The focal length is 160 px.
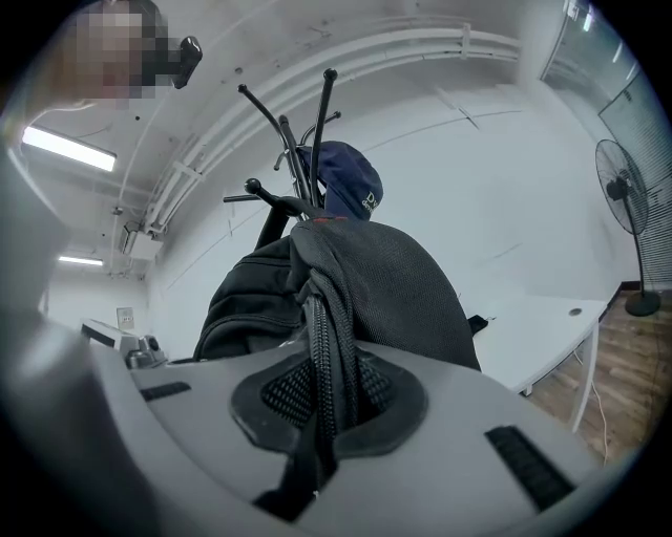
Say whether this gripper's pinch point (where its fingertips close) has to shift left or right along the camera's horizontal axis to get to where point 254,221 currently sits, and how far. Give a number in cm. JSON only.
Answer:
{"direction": "left", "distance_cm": 77.3}

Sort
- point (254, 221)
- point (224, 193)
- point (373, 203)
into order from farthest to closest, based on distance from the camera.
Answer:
point (224, 193)
point (254, 221)
point (373, 203)

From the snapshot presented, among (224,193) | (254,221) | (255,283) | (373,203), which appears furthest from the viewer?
(224,193)

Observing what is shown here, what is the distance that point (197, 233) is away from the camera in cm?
174.7

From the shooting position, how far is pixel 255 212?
139.7 cm

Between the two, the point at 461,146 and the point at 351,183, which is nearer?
the point at 351,183

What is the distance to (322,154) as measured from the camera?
0.254 metres

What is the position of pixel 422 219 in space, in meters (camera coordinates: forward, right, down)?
(0.923, 0.550, -0.286)

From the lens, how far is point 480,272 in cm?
77.0

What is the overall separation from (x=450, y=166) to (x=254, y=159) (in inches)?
75.36

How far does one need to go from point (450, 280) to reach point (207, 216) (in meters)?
2.630

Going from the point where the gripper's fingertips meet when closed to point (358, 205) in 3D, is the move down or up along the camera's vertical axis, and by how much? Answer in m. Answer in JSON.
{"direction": "up", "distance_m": 0.153}

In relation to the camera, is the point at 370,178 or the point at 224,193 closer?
the point at 370,178

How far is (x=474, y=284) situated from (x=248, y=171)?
2.289m

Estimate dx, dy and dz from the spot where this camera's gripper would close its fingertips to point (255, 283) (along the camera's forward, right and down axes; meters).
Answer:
(0.067, -0.088, -0.030)

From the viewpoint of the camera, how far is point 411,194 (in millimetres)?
960

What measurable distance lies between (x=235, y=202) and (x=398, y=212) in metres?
1.651

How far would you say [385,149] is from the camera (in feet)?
3.432

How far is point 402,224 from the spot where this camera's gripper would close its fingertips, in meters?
1.005

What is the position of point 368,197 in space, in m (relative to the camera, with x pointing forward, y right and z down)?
(0.261, 0.055, -0.116)

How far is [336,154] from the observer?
250mm

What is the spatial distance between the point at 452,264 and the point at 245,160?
7.505 feet

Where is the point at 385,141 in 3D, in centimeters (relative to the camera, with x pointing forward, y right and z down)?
(105.1, 39.4, -98.7)

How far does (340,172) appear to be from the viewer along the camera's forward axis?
244 millimetres

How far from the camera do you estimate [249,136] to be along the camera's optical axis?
3.626 ft

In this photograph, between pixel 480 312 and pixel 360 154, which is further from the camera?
pixel 480 312

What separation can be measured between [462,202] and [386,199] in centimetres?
51.2
